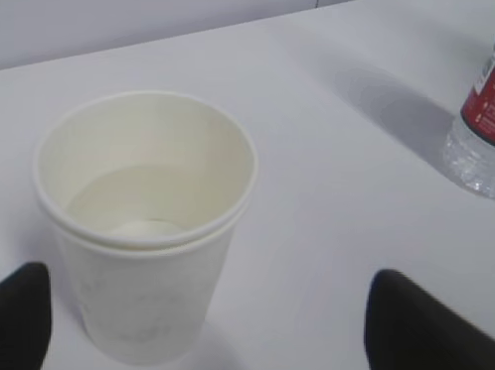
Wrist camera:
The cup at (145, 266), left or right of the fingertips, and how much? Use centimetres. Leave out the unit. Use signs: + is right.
-1.9
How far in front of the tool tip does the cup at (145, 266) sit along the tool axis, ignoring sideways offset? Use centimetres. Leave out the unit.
1.4
